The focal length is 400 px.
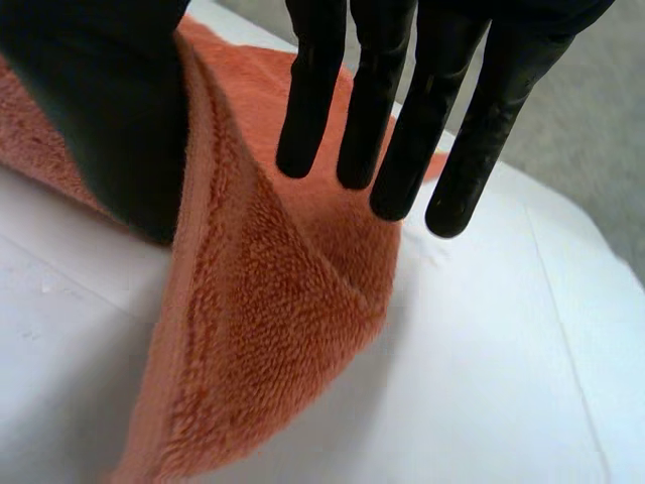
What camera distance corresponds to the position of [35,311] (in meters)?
0.12

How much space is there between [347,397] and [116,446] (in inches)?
2.95

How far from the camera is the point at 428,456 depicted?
138 millimetres

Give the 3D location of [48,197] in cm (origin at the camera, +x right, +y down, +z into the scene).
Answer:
(-10.8, -1.7, 15.7)

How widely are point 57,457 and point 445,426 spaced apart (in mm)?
126

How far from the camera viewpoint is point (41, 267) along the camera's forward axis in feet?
0.43

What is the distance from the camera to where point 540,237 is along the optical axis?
0.37 m

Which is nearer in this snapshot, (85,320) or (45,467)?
(45,467)

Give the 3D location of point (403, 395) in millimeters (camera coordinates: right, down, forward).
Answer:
(33, 61, 154)

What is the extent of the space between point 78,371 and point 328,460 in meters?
0.08

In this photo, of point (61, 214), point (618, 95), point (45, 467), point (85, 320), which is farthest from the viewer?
point (618, 95)

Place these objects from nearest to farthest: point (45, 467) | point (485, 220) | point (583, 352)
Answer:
point (45, 467) → point (583, 352) → point (485, 220)

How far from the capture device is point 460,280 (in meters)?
0.24

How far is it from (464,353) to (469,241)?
0.398 ft

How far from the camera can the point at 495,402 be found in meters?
0.17

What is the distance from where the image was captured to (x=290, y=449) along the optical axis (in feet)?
0.39

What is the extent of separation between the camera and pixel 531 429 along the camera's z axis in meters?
0.17

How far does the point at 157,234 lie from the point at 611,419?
233mm

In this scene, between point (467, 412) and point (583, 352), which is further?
point (583, 352)

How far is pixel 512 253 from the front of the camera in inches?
12.12

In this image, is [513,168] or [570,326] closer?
[570,326]

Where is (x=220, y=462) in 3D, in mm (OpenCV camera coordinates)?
(-26, 60, 105)

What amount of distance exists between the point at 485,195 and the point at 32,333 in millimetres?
388
